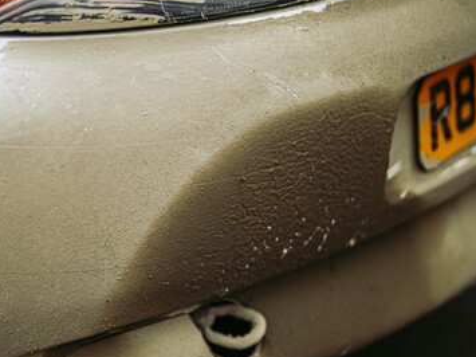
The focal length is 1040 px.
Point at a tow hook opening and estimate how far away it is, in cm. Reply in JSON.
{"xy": [231, 330], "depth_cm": 115.7}
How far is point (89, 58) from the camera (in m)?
1.002
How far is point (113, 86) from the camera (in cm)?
99.9
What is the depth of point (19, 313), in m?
1.036
